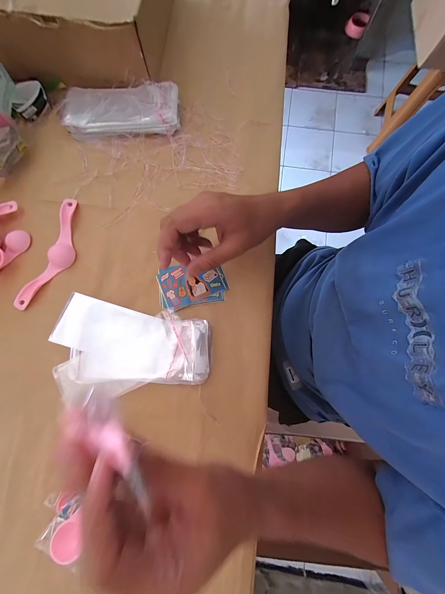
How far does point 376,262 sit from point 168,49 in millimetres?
874

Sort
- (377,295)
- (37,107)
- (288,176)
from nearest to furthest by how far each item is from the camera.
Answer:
(377,295) → (37,107) → (288,176)

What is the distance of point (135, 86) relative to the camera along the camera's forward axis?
37.4 centimetres

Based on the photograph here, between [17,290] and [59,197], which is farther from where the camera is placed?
[59,197]

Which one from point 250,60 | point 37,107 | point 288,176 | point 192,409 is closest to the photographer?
point 192,409

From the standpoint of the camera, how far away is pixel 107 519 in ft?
0.388

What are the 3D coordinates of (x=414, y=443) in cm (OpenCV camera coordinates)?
(16.9, 12.9, 19.2)

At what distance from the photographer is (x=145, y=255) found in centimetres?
34.4

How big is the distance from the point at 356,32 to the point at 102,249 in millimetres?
2331

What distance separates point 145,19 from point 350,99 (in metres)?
1.513

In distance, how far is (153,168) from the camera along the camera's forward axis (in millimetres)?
363

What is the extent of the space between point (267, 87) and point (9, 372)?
1.077 metres

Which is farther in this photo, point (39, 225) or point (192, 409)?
point (39, 225)

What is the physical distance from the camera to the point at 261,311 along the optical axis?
1.095 feet

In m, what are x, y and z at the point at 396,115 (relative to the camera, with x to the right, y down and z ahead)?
(0.981, -1.021, 1.229)

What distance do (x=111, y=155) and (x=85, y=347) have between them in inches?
12.49

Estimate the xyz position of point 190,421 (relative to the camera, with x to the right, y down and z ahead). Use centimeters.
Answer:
(-4.2, 16.5, 29.0)

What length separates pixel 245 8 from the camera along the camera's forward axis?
46.1cm

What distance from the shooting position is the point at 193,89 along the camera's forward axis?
2.622 feet

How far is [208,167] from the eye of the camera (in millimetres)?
367

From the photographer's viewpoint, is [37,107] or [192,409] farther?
[37,107]

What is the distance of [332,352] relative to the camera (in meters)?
0.312

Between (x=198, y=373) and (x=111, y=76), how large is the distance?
1.661 feet
